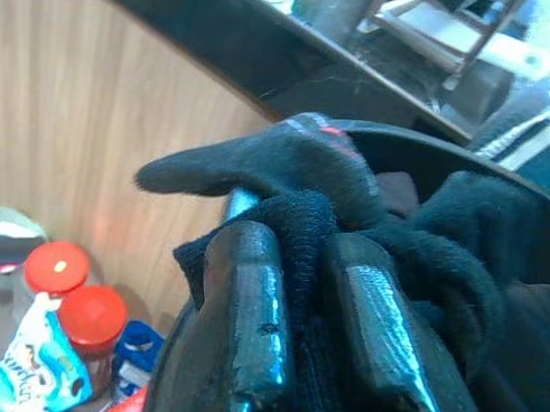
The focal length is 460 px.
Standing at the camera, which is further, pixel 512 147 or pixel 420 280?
pixel 512 147

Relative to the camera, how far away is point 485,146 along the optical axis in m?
0.380

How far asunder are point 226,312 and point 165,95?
1.837ft

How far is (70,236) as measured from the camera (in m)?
0.915

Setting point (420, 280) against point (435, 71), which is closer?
point (420, 280)

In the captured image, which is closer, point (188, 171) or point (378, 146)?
point (188, 171)

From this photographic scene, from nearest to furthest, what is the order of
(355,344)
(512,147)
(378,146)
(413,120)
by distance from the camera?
(355,344)
(378,146)
(512,147)
(413,120)

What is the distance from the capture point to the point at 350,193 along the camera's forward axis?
5.73 inches

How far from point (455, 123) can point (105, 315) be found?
2.173ft

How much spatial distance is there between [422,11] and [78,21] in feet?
1.437

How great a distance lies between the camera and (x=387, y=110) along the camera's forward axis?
435 millimetres

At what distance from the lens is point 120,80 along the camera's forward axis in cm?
61.0

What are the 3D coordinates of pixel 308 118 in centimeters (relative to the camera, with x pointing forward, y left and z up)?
(17.9, -1.3, 3.5)

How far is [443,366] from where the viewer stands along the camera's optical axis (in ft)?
0.205

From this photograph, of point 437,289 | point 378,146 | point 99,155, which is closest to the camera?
point 437,289

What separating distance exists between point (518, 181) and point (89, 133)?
0.634 metres

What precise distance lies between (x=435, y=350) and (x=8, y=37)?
0.817m

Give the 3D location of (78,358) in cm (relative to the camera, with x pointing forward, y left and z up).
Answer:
(76.4, 33.8, -26.4)

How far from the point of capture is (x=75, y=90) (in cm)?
67.2

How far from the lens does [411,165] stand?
273mm

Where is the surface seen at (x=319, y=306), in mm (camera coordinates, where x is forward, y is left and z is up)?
(81, -8, -18)

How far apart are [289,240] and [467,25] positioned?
445 millimetres

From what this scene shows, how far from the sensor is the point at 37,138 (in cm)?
79.1
